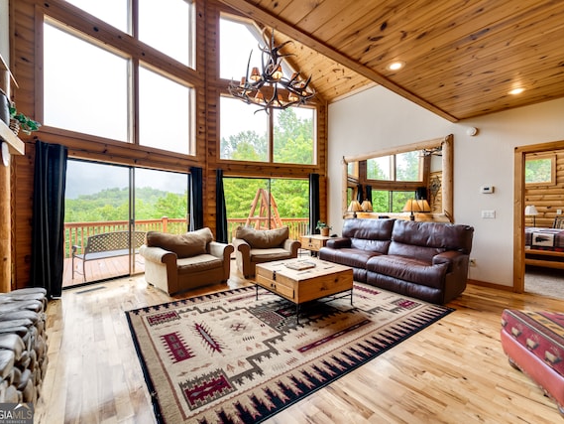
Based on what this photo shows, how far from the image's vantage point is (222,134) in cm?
576

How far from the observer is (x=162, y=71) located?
4923 mm

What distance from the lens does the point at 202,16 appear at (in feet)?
18.0

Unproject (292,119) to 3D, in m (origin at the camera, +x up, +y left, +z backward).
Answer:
(2.32, -0.29, -6.51)

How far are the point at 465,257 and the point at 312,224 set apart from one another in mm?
3492

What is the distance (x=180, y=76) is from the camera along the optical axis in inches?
202

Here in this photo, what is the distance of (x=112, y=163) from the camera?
4.17 meters

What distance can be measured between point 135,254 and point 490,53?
5.38 meters

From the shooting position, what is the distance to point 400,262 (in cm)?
350

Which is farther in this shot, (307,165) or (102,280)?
(307,165)

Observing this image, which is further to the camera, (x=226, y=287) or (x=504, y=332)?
(x=226, y=287)

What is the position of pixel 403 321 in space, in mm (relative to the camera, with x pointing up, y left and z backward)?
(-1145, -1285, -2677)

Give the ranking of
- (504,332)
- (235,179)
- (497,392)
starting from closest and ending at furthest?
(497,392) → (504,332) → (235,179)

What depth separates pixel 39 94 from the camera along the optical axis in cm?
349

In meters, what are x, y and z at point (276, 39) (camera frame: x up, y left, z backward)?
(4.23, 0.13, -6.34)

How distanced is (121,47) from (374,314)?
5.50 meters

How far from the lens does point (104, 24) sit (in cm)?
411

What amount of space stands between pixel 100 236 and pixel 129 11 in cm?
385

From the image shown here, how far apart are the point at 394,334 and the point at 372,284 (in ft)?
4.66

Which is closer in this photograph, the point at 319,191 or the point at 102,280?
the point at 102,280

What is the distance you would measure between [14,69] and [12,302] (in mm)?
3169

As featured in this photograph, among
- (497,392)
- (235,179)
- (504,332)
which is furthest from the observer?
(235,179)

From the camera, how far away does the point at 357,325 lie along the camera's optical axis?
8.48 ft
